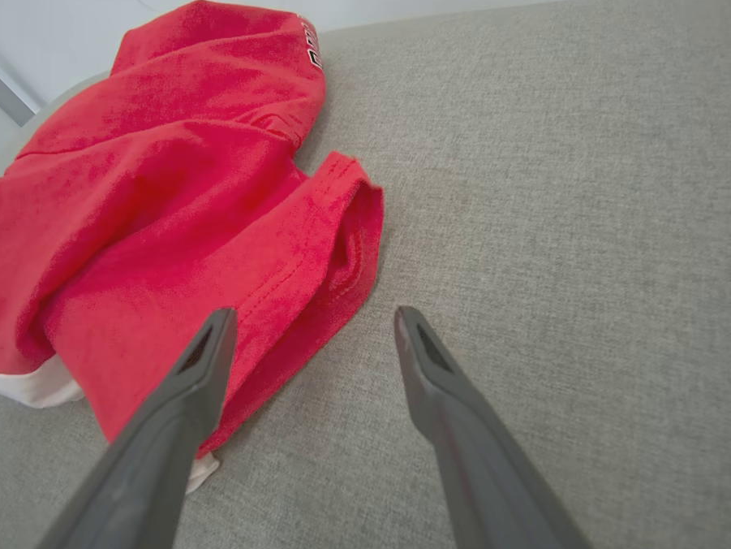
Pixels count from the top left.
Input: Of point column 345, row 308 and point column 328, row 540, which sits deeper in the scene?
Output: Point column 345, row 308
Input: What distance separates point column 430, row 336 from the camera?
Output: 0.095 m
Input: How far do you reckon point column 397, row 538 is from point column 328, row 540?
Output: 0.021 m
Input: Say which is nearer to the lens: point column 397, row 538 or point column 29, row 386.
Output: Point column 397, row 538
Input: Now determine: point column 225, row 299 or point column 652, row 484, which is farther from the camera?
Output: Point column 225, row 299
